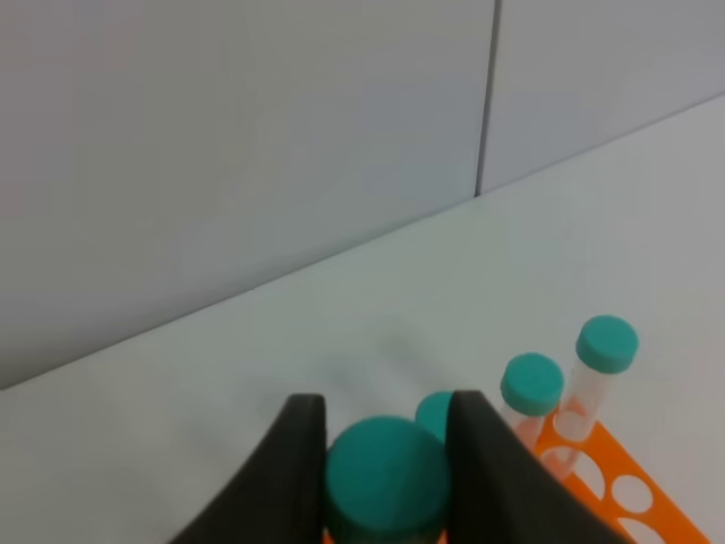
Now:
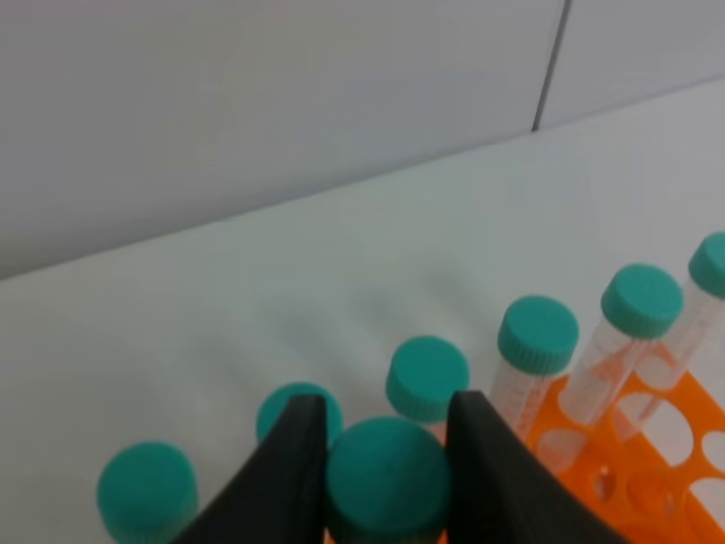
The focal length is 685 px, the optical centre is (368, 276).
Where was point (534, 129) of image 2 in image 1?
[476, 195]
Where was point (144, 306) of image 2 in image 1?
[135, 399]
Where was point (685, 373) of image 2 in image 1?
[596, 423]
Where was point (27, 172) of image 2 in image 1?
[24, 296]
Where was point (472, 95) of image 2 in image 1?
[414, 174]
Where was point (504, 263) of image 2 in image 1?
[454, 325]
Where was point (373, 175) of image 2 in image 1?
[333, 252]
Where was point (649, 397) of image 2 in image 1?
[569, 449]
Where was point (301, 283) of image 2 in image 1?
[273, 363]
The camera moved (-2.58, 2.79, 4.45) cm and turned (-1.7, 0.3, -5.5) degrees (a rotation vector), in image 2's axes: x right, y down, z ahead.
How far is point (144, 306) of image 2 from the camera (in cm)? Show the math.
Match in image 1: (135, 399)
Lens distortion: small
Corrected for the turn = (135, 399) rotated by (1.7, -0.3, 5.5) degrees = (122, 355)
Disparity in y = 355 - 306 = 49 px
Pixels from centre = 355 - 276 = 79 px
Depth = (focal length * move down - pixels from centre * move ahead) / disparity = (685 * 2.79 - 79 * 4.45) / 49 = (1911.15 - 351.55) / 49 = 1559.6 / 49 = 31.8 cm
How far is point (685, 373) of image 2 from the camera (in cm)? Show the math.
Match in image 1: (596, 423)
Lens distortion: small
Corrected for the turn = (596, 423) rotated by (1.7, -0.3, 5.5) degrees = (577, 422)
Disparity in x = 577 - 685 = -108 px
Pixels from centre = 577 - 368 = 209 px
Depth = (focal length * move right - pixels from centre * move ahead) / disparity = (685 * (-2.58) - 209 * 4.45) / (-108) = (-1767.3 - 930.05) / (-108) = -2697.35 / (-108) = 25.0 cm
